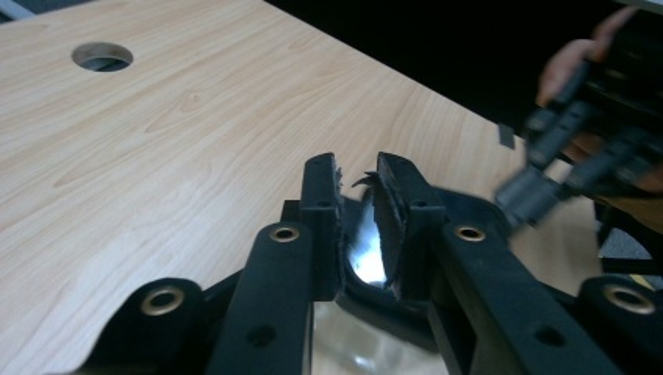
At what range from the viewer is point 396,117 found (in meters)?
0.395

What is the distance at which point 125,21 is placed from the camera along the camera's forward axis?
37.0 centimetres

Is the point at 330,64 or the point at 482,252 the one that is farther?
the point at 330,64

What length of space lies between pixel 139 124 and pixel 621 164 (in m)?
0.333

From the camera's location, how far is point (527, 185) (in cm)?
17.9

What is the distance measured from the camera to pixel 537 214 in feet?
0.569

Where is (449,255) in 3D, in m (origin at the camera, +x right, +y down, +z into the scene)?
(0.025, 0.014, 0.071)

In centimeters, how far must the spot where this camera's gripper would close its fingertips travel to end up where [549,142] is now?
13.8

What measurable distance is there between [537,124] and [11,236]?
320mm

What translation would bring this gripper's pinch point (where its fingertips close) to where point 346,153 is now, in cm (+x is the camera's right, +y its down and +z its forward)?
(0.5, -4.1, 22.0)

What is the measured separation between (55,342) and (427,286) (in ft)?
0.660

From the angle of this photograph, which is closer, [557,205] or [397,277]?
[397,277]

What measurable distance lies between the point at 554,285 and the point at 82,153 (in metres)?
0.404

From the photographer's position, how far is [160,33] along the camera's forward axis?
1.223 ft

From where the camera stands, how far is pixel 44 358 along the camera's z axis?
6.78 inches

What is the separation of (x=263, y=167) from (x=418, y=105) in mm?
230

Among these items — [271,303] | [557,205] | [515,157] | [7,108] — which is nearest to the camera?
[271,303]

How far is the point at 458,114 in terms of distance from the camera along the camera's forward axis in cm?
43.9

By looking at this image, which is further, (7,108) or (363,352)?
(7,108)

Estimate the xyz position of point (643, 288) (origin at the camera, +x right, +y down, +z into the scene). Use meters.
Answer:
(0.056, 0.018, 0.061)

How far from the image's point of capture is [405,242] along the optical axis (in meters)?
0.083

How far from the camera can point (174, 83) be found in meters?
0.329

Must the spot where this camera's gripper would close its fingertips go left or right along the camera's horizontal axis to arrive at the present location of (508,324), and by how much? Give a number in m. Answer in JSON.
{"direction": "right", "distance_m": 0.018}

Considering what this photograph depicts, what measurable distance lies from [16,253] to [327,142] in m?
0.242

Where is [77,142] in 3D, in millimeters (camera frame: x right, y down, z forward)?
(-194, -34, 257)

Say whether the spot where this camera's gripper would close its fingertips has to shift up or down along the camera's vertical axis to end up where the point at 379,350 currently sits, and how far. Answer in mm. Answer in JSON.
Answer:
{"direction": "down", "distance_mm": 99}

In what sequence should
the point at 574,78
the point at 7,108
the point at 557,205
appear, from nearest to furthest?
1. the point at 557,205
2. the point at 574,78
3. the point at 7,108
